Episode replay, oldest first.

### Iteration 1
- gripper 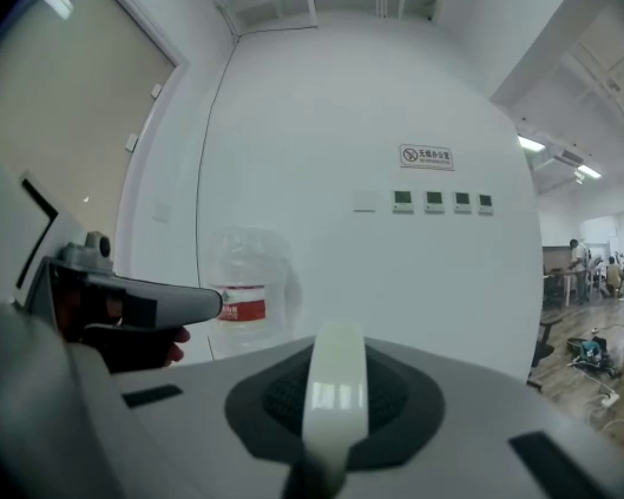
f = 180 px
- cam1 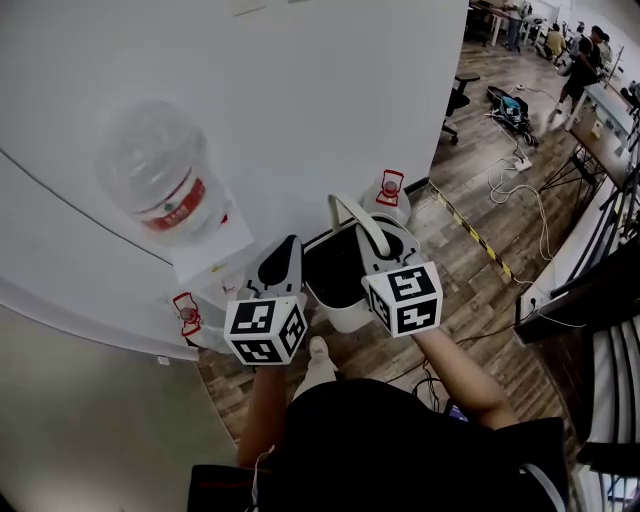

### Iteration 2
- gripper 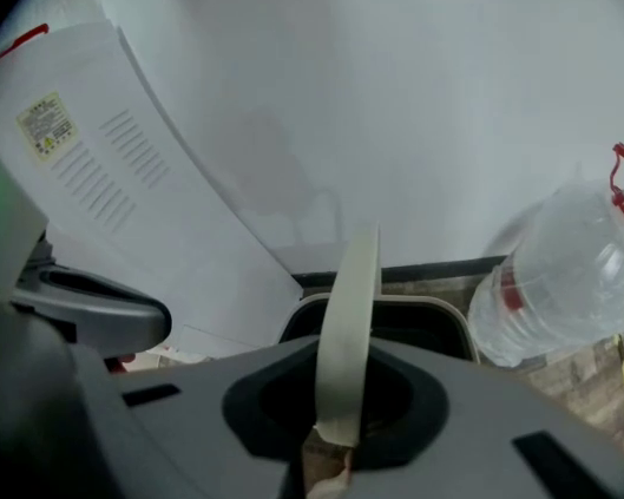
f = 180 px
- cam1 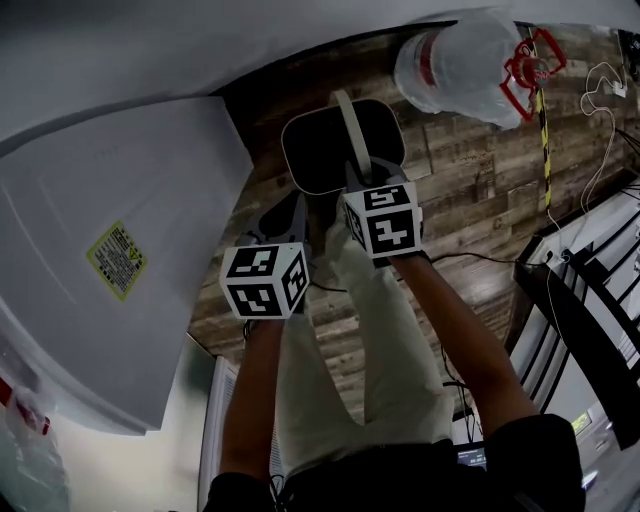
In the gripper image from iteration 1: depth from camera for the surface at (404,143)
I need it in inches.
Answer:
Approximately 25.2 inches.
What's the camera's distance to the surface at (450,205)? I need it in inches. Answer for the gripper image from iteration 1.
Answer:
The surface at (450,205) sits about 22.9 inches away.
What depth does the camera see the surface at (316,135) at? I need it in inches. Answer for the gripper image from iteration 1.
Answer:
That's 28.4 inches.
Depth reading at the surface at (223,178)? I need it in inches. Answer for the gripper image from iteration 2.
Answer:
The depth is 12.1 inches.
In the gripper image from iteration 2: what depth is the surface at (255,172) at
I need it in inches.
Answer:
I'd estimate 11.5 inches.
